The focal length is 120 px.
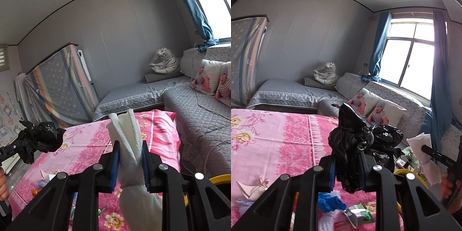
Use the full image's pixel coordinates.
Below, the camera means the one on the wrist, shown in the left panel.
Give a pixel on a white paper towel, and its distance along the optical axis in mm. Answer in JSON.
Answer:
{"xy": [128, 140], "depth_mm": 105}

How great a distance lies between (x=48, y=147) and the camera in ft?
0.59

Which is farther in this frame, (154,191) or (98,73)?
(98,73)

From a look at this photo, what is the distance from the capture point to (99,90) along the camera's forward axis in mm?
2601

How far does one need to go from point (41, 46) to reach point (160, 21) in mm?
2932

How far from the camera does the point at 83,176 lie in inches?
2.72

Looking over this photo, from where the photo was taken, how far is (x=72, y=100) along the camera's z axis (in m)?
2.20

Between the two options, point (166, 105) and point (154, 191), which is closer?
point (154, 191)

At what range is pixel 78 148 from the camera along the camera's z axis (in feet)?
1.89

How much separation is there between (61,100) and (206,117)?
7.766ft

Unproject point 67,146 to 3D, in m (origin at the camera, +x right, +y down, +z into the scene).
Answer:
(-0.277, 0.177, 0.629)

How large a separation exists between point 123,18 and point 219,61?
2.02 meters

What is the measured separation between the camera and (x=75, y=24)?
202.4 cm

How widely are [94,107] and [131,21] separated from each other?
1.91 meters

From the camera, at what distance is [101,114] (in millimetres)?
1675

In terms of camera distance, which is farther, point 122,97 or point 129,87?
point 129,87

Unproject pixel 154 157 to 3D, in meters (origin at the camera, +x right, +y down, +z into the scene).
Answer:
(0.031, 0.034, 0.088)

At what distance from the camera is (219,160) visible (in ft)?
1.09
